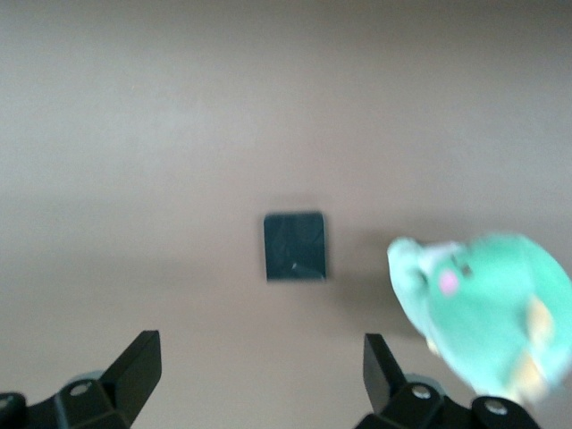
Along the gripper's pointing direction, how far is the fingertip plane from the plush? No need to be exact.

0.09 m

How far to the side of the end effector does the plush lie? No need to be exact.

right 0.16 m

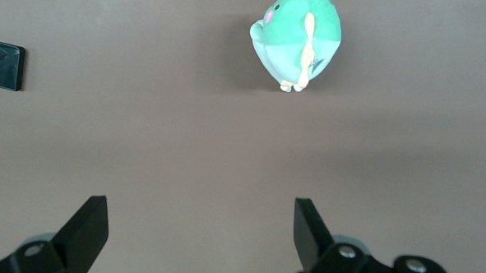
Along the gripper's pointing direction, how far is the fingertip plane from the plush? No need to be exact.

0.25 m

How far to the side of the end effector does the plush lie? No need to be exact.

right 0.10 m

